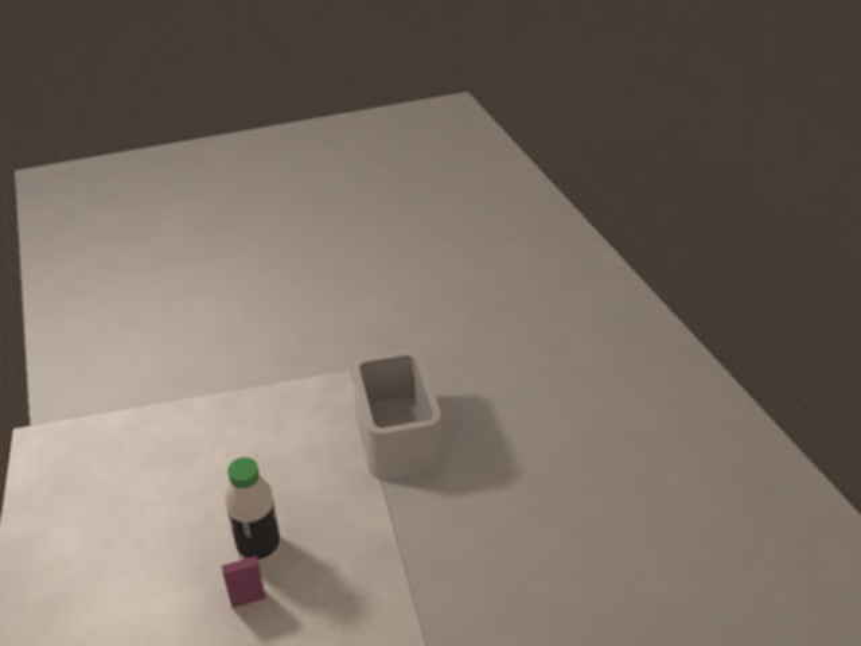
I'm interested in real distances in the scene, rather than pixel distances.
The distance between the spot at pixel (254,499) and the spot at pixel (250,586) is 93 mm.
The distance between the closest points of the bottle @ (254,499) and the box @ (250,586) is 28 mm.
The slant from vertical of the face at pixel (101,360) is 90°.
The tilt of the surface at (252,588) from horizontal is 90°.
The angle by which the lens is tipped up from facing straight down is 49°.
